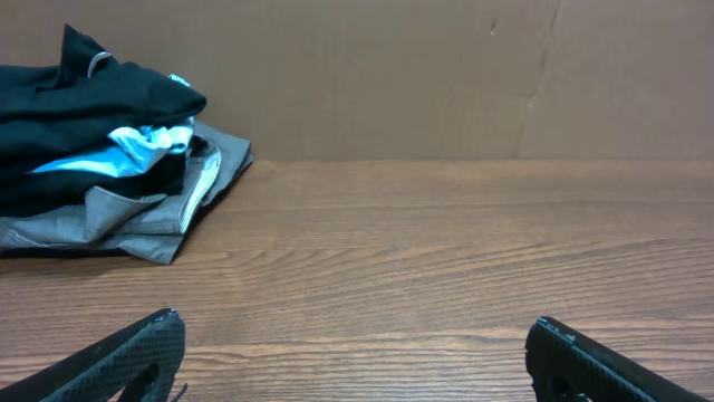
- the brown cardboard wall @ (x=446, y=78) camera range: 57.1 cm
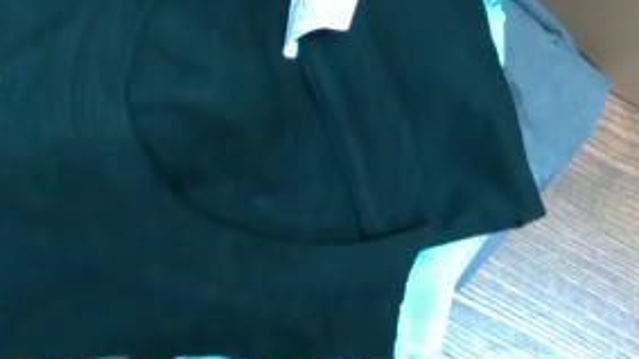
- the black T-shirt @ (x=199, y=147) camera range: 27.4 cm
